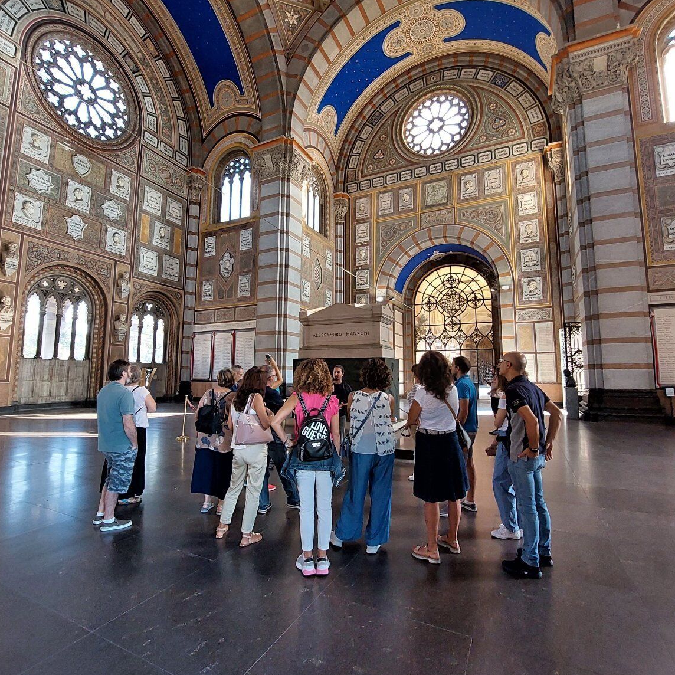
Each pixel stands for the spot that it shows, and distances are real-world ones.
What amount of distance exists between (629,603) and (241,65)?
57.9ft

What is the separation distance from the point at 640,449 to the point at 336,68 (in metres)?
15.5

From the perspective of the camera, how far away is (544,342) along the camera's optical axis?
13834mm

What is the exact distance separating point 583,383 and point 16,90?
692 inches

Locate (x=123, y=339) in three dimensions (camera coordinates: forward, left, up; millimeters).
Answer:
(13197, 7369, -61)

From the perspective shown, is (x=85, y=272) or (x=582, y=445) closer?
(x=582, y=445)

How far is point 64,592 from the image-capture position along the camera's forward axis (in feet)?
7.09

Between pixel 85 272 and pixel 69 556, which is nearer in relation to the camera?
pixel 69 556

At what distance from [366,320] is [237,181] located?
11611 millimetres

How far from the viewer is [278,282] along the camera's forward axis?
44.8ft

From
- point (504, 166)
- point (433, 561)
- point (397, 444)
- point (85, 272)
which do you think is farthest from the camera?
point (504, 166)

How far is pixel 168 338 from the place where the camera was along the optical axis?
1541 centimetres

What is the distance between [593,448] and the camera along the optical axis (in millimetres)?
5965

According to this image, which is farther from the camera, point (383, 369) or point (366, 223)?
point (366, 223)

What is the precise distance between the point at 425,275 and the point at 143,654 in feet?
65.1

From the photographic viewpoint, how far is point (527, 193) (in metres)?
14.6

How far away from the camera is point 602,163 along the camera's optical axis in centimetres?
924

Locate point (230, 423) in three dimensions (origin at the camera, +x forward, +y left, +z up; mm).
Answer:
(3137, 864, -698)

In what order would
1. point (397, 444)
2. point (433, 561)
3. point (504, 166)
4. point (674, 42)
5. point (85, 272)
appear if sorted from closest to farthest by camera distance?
1. point (433, 561)
2. point (397, 444)
3. point (674, 42)
4. point (85, 272)
5. point (504, 166)

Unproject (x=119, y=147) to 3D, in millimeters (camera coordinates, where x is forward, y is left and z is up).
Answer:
(13348, 7626, 6641)

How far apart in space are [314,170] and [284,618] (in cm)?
1697

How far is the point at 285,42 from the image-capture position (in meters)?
13.9

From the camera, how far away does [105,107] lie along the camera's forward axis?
13.2 m
